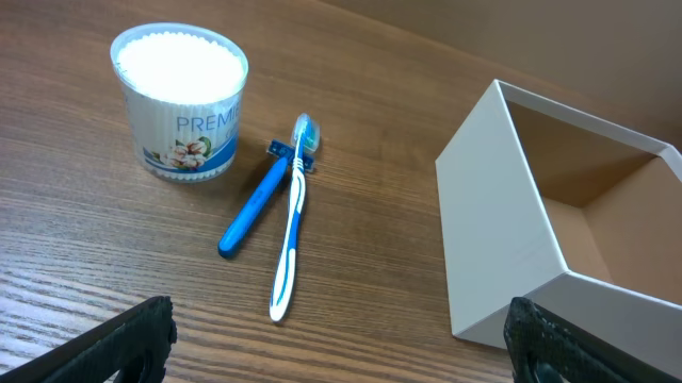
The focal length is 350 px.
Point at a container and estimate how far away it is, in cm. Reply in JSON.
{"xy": [178, 129], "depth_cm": 21.7}
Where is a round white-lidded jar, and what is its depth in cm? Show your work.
Pixel: (181, 67)
Opposite edges: (170, 23), (208, 178)
Size in pixels = sqrt((208 - 170)^2 + (178 - 23)^2) = 160 px
Real size: about 10.9 cm
Depth = focal length * real size / size in pixels = 350 * 10.9 / 160 = 23.8 cm
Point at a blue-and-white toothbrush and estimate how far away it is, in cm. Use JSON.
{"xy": [306, 131], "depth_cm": 30.6}
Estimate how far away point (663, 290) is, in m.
0.280
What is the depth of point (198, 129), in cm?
22.2
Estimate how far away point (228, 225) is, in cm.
24.6
